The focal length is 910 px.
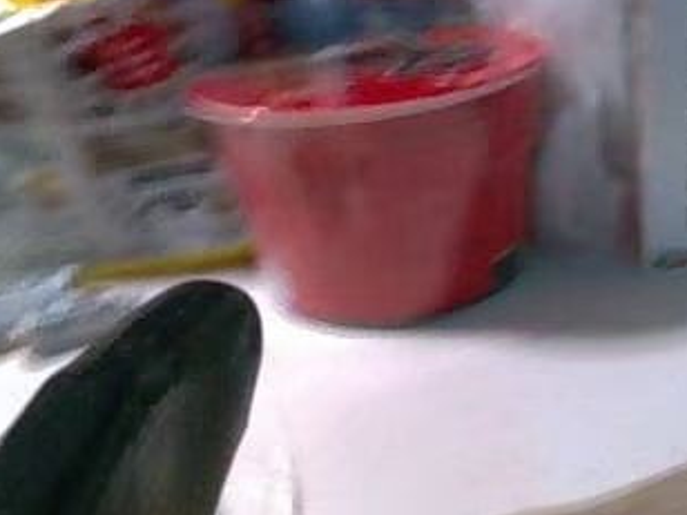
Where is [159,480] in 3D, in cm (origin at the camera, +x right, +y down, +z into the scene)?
(-1.5, 1.9, 7.8)

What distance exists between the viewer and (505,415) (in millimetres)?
251

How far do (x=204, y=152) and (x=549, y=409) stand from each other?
0.565 ft

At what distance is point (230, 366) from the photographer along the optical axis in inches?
3.85

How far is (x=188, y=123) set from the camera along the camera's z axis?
1.148 ft

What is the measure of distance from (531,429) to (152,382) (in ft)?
0.592

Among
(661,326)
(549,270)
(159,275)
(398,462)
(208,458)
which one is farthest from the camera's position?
(159,275)

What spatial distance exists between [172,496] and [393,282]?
22.2 cm

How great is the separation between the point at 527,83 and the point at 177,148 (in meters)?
0.138

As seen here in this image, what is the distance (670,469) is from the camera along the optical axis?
217mm

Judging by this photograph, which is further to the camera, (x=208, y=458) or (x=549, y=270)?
(x=549, y=270)

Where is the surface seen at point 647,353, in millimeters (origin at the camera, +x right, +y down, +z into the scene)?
(93, 30, 267)

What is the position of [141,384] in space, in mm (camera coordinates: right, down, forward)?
(-17, 11, 79)

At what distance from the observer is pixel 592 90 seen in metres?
0.288

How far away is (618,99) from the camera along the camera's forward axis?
286 millimetres

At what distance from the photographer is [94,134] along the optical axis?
35.2 centimetres

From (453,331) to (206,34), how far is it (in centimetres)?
14.4

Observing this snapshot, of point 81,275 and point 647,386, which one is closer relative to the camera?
point 647,386

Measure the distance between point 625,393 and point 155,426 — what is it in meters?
0.200

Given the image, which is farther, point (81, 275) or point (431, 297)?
point (81, 275)

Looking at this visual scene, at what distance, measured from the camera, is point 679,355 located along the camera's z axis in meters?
0.263

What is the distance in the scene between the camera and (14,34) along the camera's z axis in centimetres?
34.0

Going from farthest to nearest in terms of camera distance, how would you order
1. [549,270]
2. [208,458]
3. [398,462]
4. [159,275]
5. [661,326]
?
[159,275]
[549,270]
[661,326]
[398,462]
[208,458]
